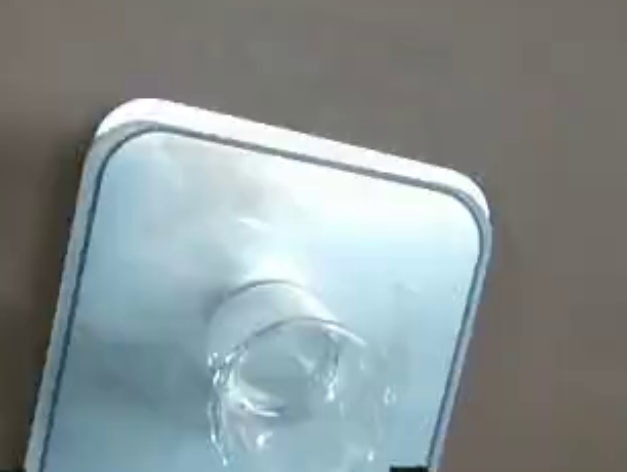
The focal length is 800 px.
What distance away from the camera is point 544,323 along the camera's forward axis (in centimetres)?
32.4

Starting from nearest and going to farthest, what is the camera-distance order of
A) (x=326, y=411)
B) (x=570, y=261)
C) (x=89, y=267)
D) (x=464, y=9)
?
(x=89, y=267) < (x=326, y=411) < (x=464, y=9) < (x=570, y=261)

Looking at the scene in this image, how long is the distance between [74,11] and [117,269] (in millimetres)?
94

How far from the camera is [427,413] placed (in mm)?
287

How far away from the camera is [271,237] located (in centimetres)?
26.6

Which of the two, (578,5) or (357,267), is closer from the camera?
(357,267)

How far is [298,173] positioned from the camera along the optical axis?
265mm

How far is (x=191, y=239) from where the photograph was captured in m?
0.260

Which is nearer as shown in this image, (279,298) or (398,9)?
(279,298)

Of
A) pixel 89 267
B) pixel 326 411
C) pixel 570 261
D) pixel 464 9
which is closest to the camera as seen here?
pixel 89 267

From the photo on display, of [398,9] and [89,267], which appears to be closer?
[89,267]

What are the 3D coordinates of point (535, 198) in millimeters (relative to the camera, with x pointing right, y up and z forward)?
(86, 15, 316)

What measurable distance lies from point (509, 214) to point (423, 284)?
0.188 ft

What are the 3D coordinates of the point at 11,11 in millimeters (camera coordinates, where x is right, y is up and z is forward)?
(-106, 79, 268)

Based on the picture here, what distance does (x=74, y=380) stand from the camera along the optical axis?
0.854 feet

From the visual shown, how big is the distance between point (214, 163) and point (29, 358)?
0.103 meters

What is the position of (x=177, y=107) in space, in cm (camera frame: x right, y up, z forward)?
(-4.6, 4.3, 26.4)

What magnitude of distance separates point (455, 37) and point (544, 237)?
8.5 centimetres

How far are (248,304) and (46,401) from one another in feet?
0.245

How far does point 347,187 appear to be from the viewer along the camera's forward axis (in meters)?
0.269

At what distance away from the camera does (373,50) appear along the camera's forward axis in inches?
11.62

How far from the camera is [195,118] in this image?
262mm

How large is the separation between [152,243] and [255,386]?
0.059 m
